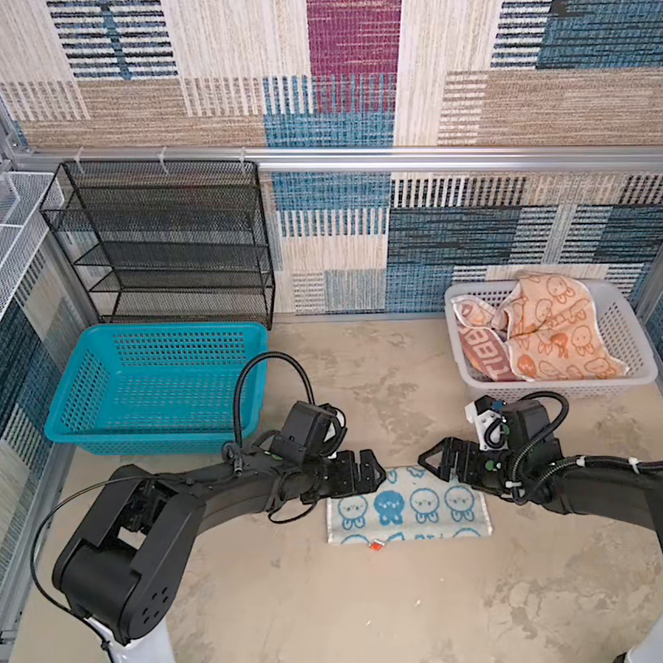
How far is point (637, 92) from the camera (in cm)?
90.1
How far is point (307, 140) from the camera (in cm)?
95.6
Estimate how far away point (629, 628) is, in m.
0.833
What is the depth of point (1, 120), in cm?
90.0
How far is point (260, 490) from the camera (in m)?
0.660
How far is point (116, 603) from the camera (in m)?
0.472
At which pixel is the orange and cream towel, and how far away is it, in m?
(556, 334), 1.140 m
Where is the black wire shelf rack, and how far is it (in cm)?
(150, 240), 111.3 cm
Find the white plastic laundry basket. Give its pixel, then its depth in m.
(625, 309), 1.106 m
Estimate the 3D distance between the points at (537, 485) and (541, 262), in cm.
61.9
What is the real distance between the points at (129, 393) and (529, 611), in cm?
81.1
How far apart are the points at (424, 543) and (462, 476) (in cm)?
14.1
